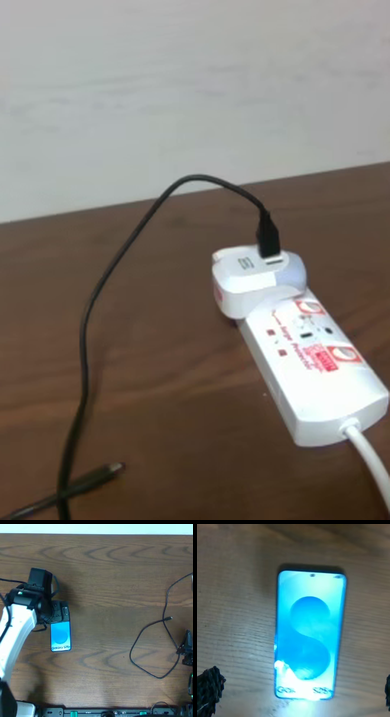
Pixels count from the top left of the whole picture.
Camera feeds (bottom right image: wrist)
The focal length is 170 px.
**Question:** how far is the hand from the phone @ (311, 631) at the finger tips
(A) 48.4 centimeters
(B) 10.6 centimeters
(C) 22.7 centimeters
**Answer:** (B) 10.6 centimeters

